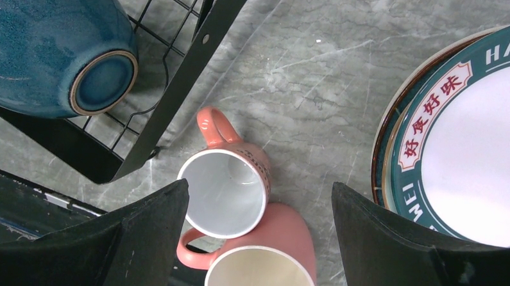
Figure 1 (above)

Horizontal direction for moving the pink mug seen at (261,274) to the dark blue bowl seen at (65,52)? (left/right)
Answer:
Left
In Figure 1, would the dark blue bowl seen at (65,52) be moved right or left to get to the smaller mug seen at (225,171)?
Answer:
Right
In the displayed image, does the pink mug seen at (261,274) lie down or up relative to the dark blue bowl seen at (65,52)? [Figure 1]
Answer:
Down
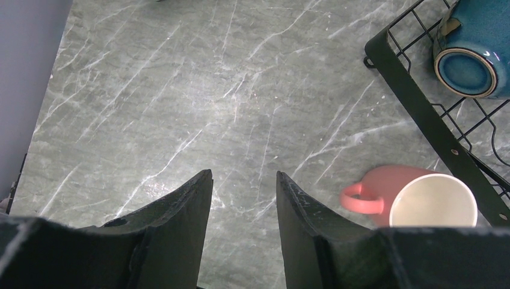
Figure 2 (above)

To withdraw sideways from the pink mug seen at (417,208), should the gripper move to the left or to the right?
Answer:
Left
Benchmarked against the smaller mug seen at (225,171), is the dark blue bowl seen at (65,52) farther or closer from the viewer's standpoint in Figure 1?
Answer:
Closer
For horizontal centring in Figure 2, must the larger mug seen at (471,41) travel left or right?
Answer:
Left
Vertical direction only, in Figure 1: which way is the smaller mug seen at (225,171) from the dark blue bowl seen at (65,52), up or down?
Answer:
Down
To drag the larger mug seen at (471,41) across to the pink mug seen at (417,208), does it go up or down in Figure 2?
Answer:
Down
